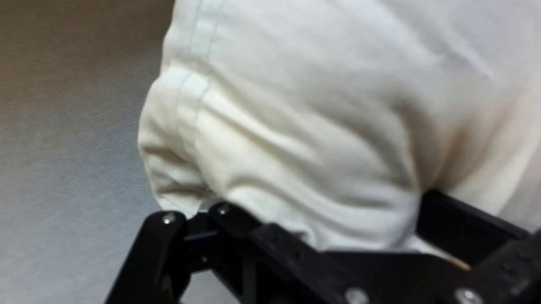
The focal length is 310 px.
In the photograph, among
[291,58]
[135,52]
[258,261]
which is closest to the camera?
[258,261]

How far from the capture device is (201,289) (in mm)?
276

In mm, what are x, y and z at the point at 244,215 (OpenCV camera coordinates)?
(-10, 23, 113)

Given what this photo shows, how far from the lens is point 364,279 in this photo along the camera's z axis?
3.27 inches

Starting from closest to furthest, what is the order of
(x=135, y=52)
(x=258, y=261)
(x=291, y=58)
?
(x=258, y=261)
(x=291, y=58)
(x=135, y=52)

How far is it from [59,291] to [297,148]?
0.268 m

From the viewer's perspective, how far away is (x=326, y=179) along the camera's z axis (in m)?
0.125

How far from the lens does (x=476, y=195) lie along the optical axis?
0.493ft

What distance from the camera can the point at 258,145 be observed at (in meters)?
0.127

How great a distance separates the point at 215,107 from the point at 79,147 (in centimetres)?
19.3

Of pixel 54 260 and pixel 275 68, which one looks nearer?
pixel 275 68

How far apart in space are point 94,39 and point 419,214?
0.277 m

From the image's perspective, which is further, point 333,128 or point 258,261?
point 333,128

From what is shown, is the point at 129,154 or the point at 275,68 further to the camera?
the point at 129,154

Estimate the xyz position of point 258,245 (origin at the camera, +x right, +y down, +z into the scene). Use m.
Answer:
(-0.004, 0.026, 0.089)

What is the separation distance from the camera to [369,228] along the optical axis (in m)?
0.129

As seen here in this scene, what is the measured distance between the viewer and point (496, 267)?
0.081m

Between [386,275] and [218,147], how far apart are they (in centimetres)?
7.8

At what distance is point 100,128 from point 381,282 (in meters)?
0.258

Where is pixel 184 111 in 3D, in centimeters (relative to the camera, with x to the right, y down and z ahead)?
(-3.9, -1.8, 13.6)

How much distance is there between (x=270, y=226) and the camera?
0.320 ft

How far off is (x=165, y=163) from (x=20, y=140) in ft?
0.626

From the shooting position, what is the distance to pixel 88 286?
26.8cm
